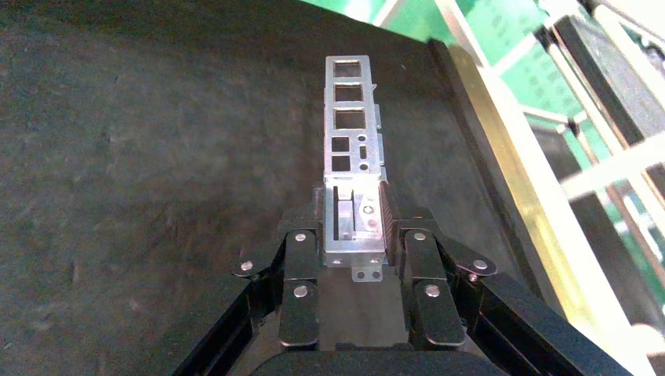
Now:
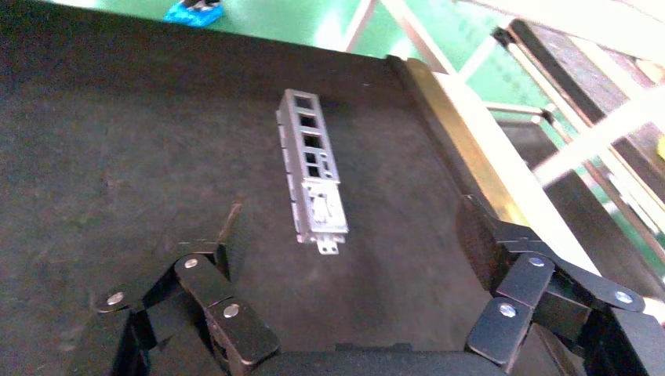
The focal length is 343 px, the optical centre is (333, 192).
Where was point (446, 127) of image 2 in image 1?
[483, 125]
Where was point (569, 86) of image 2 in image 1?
[607, 98]
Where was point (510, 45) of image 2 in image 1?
[552, 46]
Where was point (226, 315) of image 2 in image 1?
on the gripper
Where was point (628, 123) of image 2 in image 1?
out of view
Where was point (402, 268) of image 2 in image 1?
hidden
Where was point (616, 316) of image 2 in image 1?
on the gripper
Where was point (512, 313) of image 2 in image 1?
on the gripper
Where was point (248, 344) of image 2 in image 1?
on the gripper
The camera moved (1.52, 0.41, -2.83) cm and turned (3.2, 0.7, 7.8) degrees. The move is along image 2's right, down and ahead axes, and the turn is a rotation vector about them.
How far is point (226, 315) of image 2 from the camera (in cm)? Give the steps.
In image 1: it moves with the camera, so can't triangulate
Estimated depth ≈ 8.7 cm
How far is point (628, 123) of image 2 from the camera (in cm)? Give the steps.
In image 1: out of view, so can't triangulate
Estimated depth ≈ 48.7 cm
